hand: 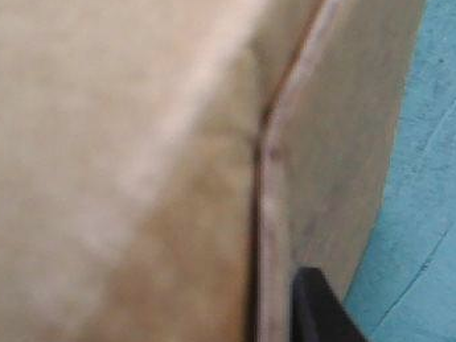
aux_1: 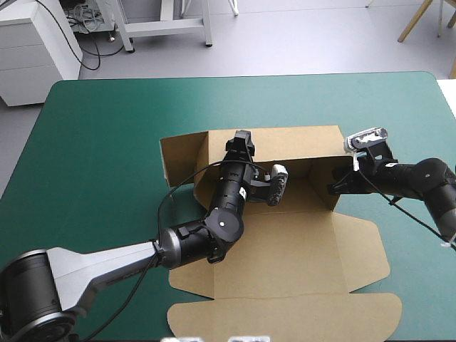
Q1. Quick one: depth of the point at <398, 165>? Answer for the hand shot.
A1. around 244 mm

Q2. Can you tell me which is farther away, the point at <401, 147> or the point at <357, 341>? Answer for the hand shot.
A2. the point at <401, 147>

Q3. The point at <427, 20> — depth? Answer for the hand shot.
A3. around 262 mm

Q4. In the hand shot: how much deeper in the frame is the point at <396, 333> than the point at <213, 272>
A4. around 141 mm

